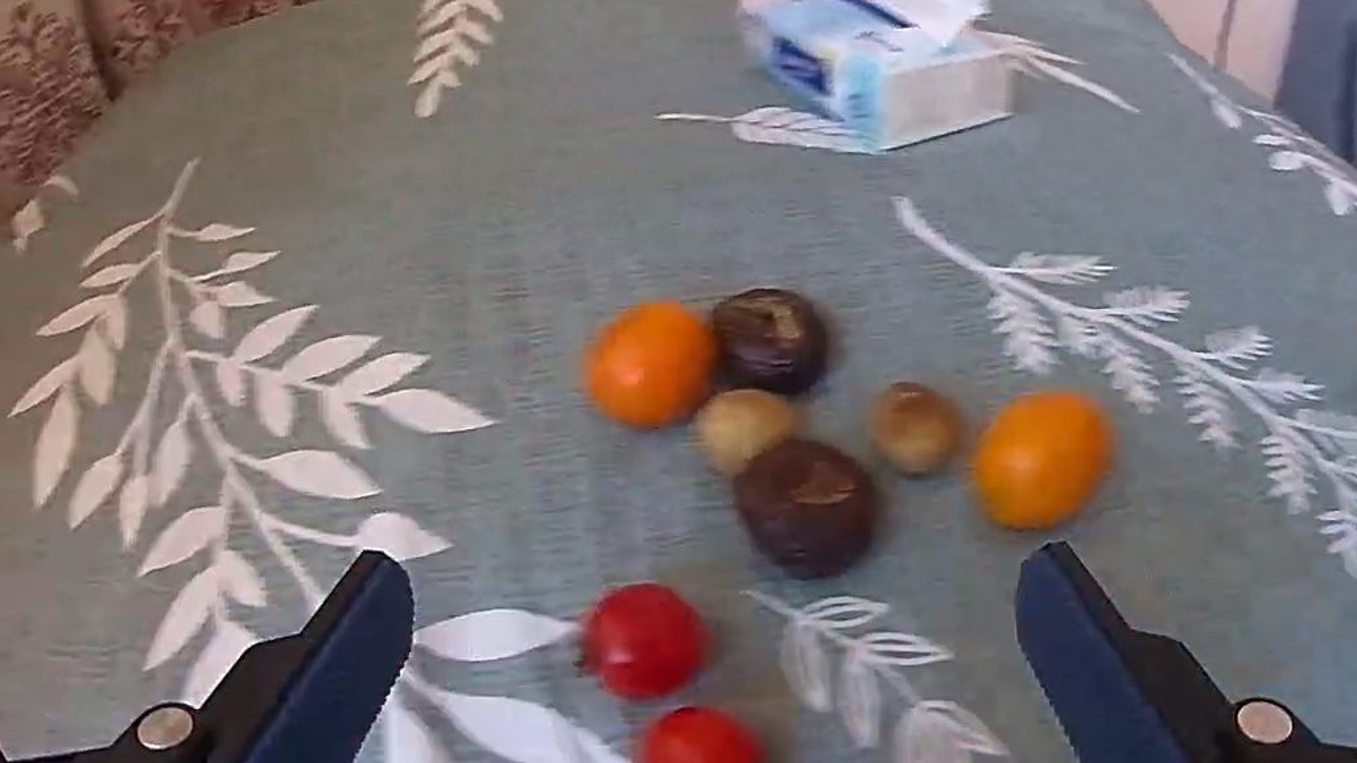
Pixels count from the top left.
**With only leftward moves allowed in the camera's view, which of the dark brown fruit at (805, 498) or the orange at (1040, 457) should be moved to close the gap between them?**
The orange

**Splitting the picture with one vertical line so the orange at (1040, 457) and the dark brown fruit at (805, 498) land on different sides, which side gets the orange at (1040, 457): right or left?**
Right

